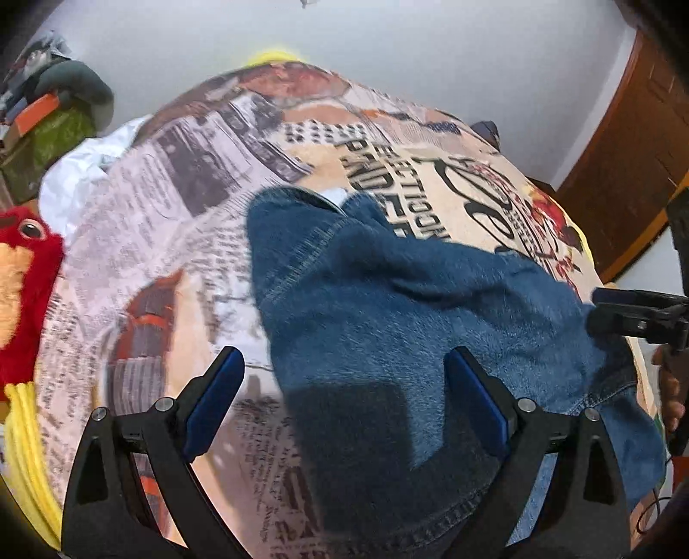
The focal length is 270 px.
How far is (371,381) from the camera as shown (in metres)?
0.11

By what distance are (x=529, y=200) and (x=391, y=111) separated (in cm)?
28.1

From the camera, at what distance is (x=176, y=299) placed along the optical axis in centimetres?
17.4

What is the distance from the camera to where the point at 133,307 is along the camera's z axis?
0.16 metres

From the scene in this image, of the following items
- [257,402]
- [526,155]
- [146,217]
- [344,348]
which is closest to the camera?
[344,348]

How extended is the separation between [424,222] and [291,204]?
126 mm

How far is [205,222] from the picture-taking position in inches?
9.76

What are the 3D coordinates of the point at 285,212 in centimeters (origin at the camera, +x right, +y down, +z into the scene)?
(-3.5, -3.8, 14.9)

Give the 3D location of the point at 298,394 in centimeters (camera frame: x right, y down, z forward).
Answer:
(-2.3, 5.6, 11.6)

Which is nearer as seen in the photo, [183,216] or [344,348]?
[344,348]

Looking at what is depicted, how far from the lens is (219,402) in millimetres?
82

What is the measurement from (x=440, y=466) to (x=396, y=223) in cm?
19.0

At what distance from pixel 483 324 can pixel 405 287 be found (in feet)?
0.15

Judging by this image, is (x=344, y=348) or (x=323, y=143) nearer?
(x=344, y=348)

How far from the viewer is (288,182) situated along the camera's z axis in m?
0.28

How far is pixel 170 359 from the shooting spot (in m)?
0.16

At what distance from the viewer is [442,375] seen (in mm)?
106
